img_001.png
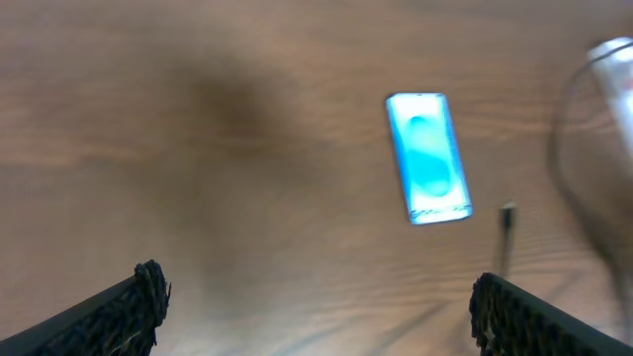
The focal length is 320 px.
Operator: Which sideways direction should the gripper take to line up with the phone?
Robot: Right.
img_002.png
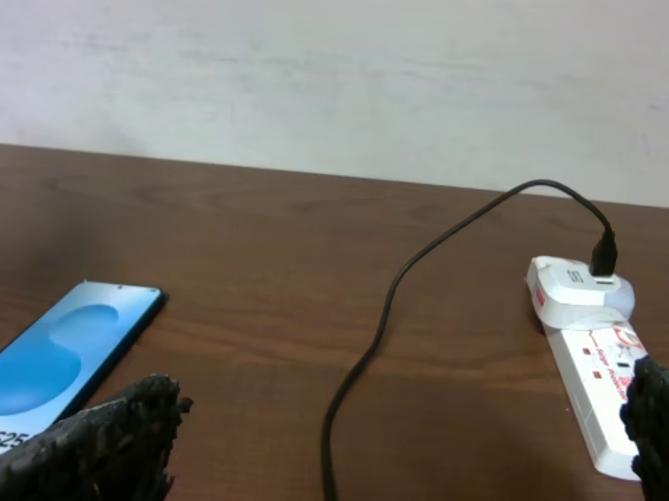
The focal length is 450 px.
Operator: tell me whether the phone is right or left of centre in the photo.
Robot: Left.
